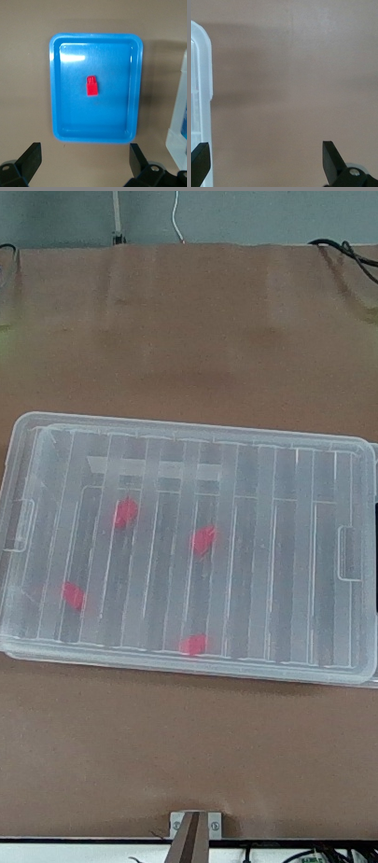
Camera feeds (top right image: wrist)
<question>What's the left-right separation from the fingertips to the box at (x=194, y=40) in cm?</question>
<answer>9.9 cm to the left</answer>
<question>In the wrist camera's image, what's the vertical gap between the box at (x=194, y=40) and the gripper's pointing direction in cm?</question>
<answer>9.5 cm up</answer>
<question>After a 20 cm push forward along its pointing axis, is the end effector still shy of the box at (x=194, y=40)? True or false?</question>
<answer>False</answer>
